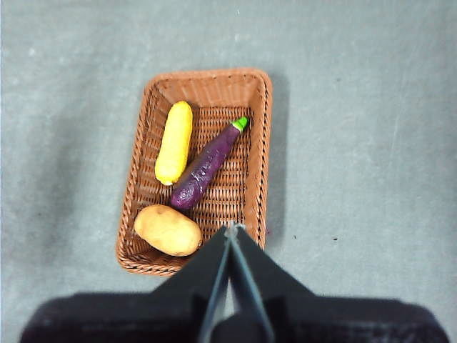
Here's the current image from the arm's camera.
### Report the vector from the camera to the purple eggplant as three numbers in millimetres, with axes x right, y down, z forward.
[-39, -5, 439]

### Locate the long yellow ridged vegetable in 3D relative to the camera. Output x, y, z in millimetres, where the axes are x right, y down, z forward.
[-84, -41, 458]

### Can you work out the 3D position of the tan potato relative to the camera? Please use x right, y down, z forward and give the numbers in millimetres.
[-83, 74, 405]

